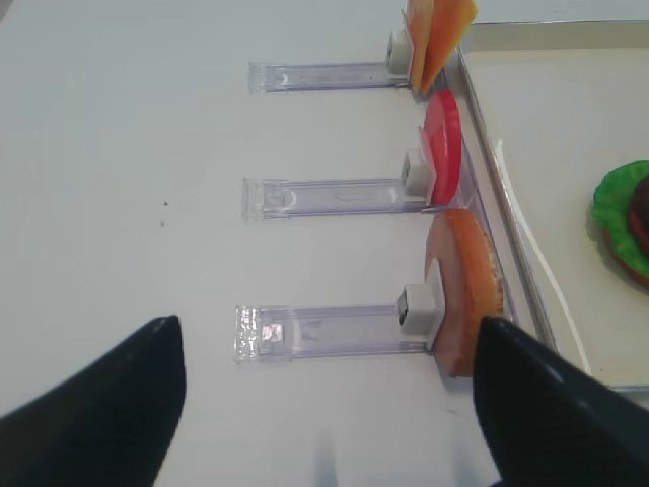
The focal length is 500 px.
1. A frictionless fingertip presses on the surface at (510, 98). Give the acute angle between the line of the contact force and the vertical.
1 deg.
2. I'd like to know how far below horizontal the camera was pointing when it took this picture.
57 deg.
